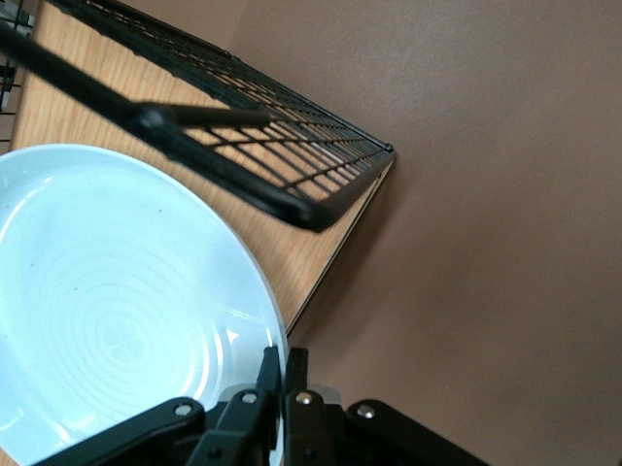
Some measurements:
Of the plate at (117, 311) and point (594, 273), the one in front from the camera's view is the plate at (117, 311).
Relative to the camera, point (374, 96) sits at a depth of 28 centimetres.
Relative to the camera, point (494, 311) sits at a depth of 30 centimetres.
The estimated depth of point (24, 344) from the camera is 20 centimetres.
From the viewpoint of this photo, point (52, 350) is 19 centimetres away.
The distance between the camera and point (443, 222) comes out to 29 centimetres.
Looking through the camera, point (396, 99) is about 28 centimetres away.
The straight-line distance between the plate at (117, 311) and point (374, 96) is 22 centimetres.
